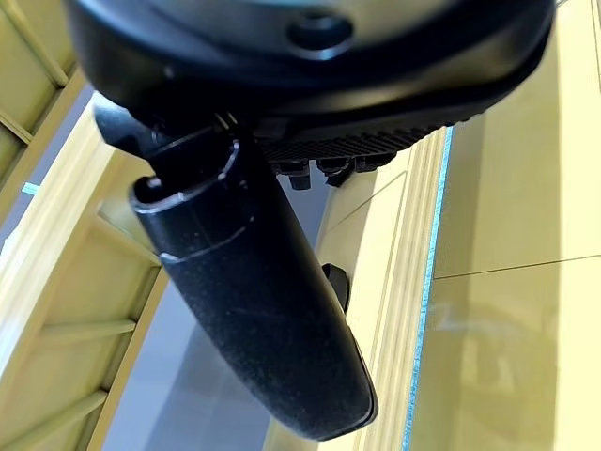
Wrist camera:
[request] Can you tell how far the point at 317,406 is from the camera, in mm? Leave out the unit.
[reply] 89
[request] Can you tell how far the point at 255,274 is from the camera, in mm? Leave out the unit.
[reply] 72
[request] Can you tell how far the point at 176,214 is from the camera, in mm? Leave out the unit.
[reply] 63
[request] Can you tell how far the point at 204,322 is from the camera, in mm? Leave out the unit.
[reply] 78
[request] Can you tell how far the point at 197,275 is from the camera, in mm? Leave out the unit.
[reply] 69
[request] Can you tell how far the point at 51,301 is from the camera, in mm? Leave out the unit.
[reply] 303
